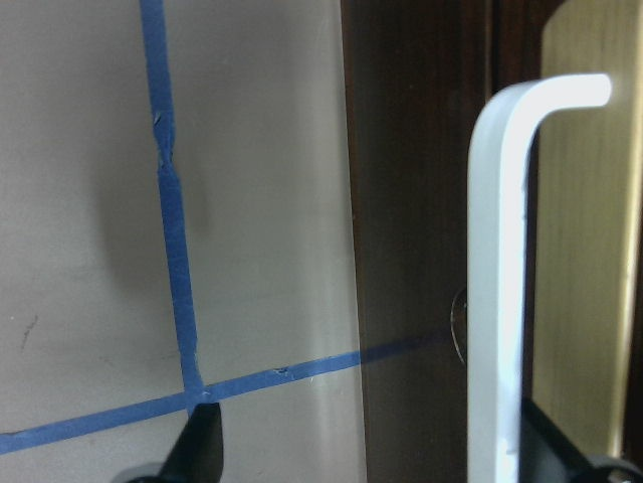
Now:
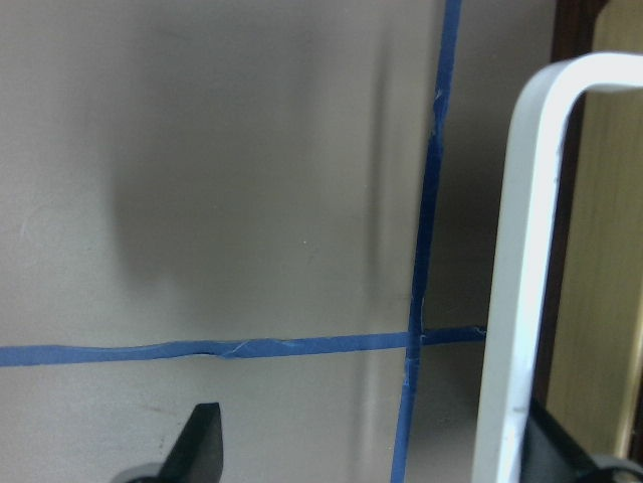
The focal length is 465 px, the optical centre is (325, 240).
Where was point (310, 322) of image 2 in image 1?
[47, 406]
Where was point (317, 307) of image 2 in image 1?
[52, 387]
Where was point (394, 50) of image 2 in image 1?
[80, 72]
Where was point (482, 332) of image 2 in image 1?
[284, 374]
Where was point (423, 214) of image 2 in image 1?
[171, 258]
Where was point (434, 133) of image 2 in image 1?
[162, 162]
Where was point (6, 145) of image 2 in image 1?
out of view
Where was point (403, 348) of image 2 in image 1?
[183, 411]
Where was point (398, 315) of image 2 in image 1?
[166, 376]
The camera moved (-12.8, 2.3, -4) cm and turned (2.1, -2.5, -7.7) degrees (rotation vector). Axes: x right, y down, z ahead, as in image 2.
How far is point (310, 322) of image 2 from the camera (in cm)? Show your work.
Match in image 1: (47, 406)
Lens distortion: small
Without the rotation = (47, 406) rotated by (-2.1, 2.5, 7.7) degrees = (50, 384)
Disparity in x = 50 - 310 = -260 px
Pixels from centre = 50 - 325 = -275 px
Depth = (focal length · move right - pixels from centre · move ahead) / disparity = (465 · (-12.8) - (-275) · (-4)) / (-260) = (-5952 - 1100) / (-260) = -7052 / (-260) = 27.1 cm
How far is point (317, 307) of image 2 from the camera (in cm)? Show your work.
Match in image 1: (52, 387)
Lens distortion: small
Without the rotation = (52, 387) rotated by (-2.1, 2.5, 7.7) degrees = (58, 366)
Disparity in x = 58 - 317 = -259 px
Pixels from centre = 58 - 325 = -267 px
Depth = (focal length · move right - pixels from centre · move ahead) / disparity = (465 · (-12.8) - (-267) · (-4)) / (-259) = (-5952 - 1068) / (-259) = -7020 / (-259) = 27.1 cm
